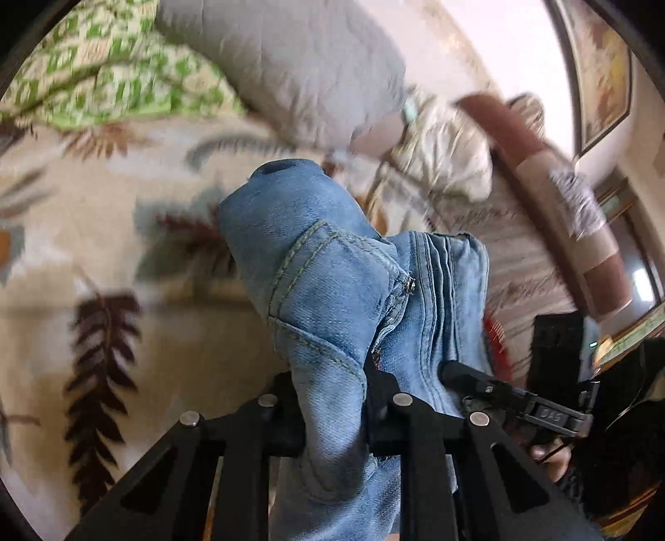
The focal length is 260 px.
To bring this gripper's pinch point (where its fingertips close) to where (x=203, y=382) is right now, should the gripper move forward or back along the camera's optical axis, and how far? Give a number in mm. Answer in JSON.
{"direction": "forward", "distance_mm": 27}

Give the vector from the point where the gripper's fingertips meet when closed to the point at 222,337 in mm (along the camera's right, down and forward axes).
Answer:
(-85, 5, 54)

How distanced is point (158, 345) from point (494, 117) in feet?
3.876

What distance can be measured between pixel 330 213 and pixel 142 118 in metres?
0.338

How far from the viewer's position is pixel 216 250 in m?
0.219

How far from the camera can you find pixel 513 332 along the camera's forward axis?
1.651 feet

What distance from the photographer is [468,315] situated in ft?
0.561

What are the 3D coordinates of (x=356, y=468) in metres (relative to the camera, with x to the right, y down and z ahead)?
(0.008, 0.057, 0.065)

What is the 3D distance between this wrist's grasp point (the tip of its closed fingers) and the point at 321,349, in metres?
0.052

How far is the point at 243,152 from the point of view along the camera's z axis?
1.027 ft

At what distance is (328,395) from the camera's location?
7.4cm

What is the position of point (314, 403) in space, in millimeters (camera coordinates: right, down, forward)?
(-5, 36, 73)

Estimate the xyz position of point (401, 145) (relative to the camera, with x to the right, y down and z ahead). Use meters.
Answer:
(0.204, -0.406, 0.633)

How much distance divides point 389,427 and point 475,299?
14.7cm

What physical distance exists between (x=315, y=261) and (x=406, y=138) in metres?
0.710

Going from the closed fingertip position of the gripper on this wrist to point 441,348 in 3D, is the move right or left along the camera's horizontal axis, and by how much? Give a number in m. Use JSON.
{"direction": "right", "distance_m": 0.078}

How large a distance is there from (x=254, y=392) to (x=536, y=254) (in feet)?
2.581

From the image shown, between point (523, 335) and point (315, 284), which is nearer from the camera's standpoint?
point (315, 284)

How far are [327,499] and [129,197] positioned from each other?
0.269 metres

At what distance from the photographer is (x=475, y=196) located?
671 millimetres

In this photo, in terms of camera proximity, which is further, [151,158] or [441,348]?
[151,158]

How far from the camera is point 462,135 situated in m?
0.612

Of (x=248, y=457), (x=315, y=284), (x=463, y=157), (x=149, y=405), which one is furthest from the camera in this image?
(x=463, y=157)

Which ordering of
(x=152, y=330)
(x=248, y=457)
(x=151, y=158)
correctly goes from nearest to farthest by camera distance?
(x=248, y=457) → (x=152, y=330) → (x=151, y=158)

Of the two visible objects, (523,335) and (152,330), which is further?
(523,335)

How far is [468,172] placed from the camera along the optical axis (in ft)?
2.145

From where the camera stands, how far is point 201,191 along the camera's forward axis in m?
0.237
